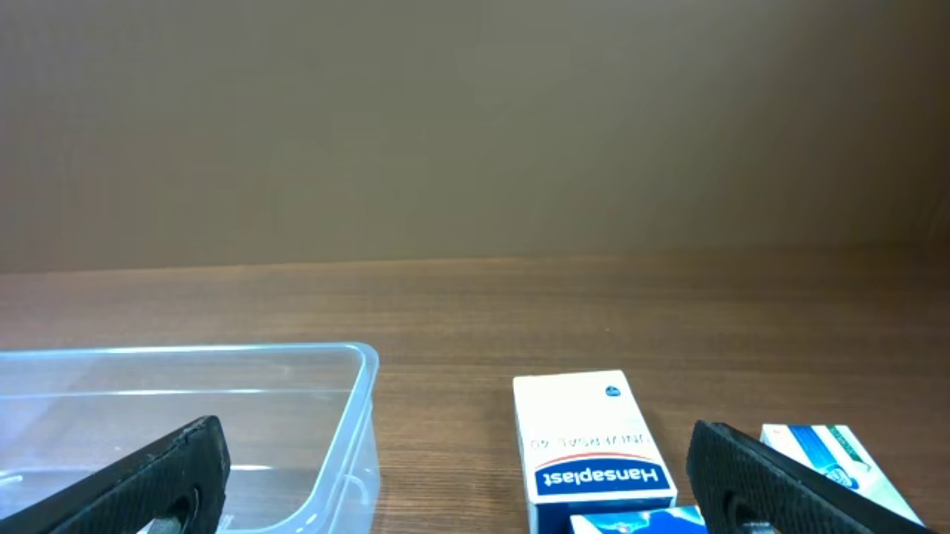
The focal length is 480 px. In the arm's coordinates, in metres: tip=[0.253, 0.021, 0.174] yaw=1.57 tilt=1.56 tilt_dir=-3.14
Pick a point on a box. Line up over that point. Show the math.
Box: pixel (591, 462)
Where the gripper would land: below the picture
Offset right in the picture ≈ 0.060 m
Offset up in the picture ≈ 0.133 m
Picture right, in the arm's axes = (cos(yaw), sin(yaw)) = (cos(1.57), sin(1.57)) = (0.001, 1.000)
Picture up, in the arm's axes = (-sin(yaw), cos(yaw)) = (-1.000, 0.001)
Move = offset right × picture right + offset up × picture up = 0.060 × (0.001, 1.000) + 0.133 × (-1.000, 0.001) = (-0.133, 0.060) m
Target = tip + move = (0.253, 0.021) + (-0.133, 0.060) = (0.120, 0.081) m
Distance to move = √((-0.133)² + 0.060²) = 0.146 m
Lined up before moving (within 0.02 m)? 0.146 ≥ 0.02, so no
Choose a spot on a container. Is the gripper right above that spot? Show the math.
Container: pixel (94, 401)
Where the gripper would land: below the picture
Offset right in the picture ≈ -0.261 m
Offset up in the picture ≈ 0.176 m
Picture right, in the arm's axes = (cos(yaw), sin(yaw)) = (cos(1.57), sin(1.57)) = (0.001, 1.000)
Picture up, in the arm's axes = (-sin(yaw), cos(yaw)) = (-1.000, 0.001)
Move = offset right × picture right + offset up × picture up = -0.261 × (0.001, 1.000) + 0.176 × (-1.000, 0.001) = (-0.176, -0.261) m
Target = tip + move = (0.253, 0.021) + (-0.176, -0.261) = (0.077, -0.240) m
Distance to move = √((-0.176)² + (-0.261)²) = 0.315 m
Lined up (within 0.02 m)? 0.315 ≥ 0.02, so no
